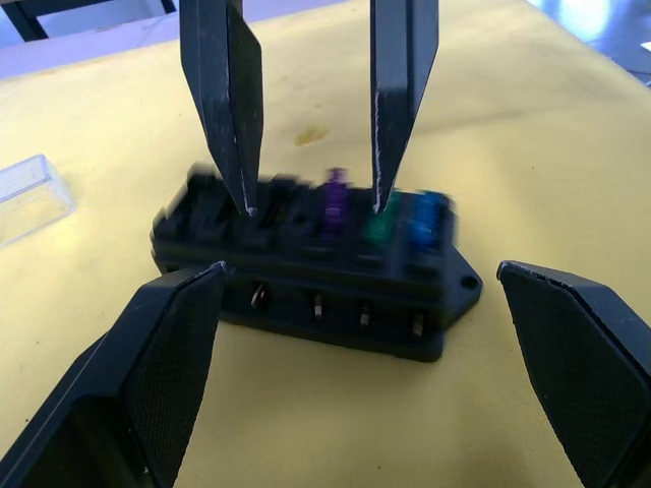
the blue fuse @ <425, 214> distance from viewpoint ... 11.9 centimeters
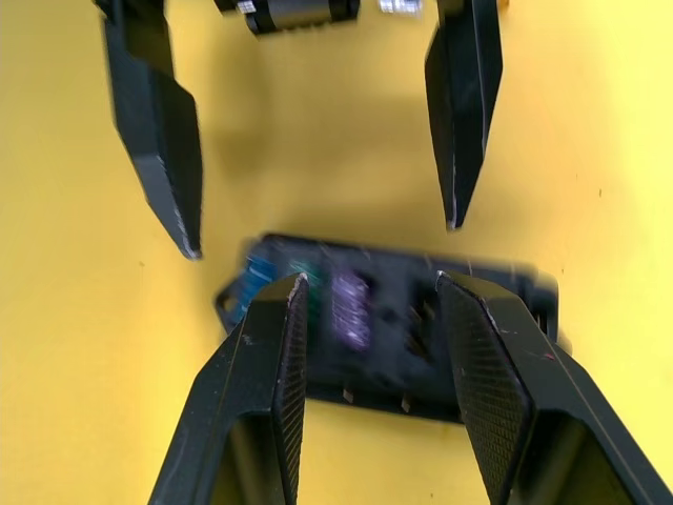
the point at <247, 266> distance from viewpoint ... 12.6 centimeters
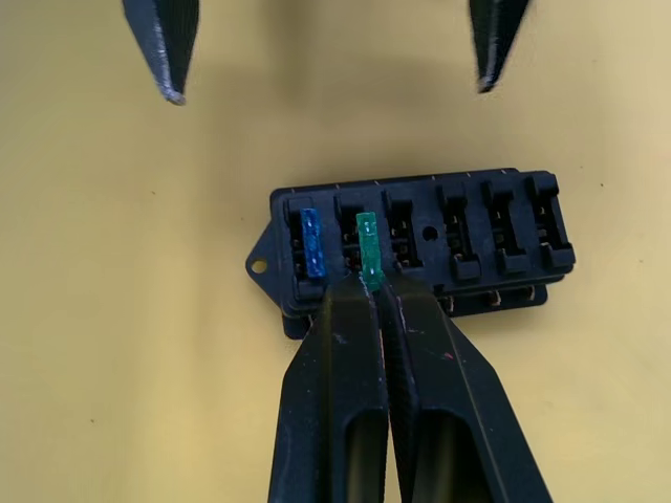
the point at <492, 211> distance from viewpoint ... 13.2 centimeters
